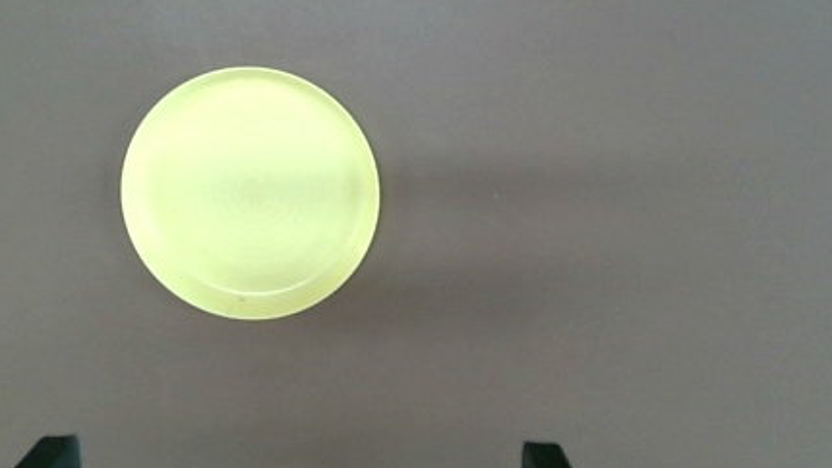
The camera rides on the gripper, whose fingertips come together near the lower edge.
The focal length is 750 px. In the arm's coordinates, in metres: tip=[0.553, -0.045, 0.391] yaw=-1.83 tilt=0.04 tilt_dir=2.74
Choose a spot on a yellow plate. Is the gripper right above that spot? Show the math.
Yellow plate: pixel (250, 173)
Spot straight below the gripper: (340, 183)
Offset right in the picture: about -0.066 m
Offset up in the picture: about 0.007 m
Picture right, in the arm's axes = (cos(yaw), sin(yaw)) = (cos(-1.83), sin(-1.83)) = (-0.256, -0.967)
Picture up, in the arm's axes = (-sin(yaw), cos(yaw)) = (0.967, -0.256)
Move = offset right * picture right + offset up * picture up = -0.066 * (-0.256, -0.967) + 0.007 * (0.967, -0.256) = (0.024, 0.062) m
Goal = tip + move = (0.553, -0.045) + (0.024, 0.062) = (0.577, 0.017) m
Distance to move = sqrt(0.024^2 + 0.062^2) = 0.066 m
Lined up (within 0.02 m)? 0.066 >= 0.02, so no
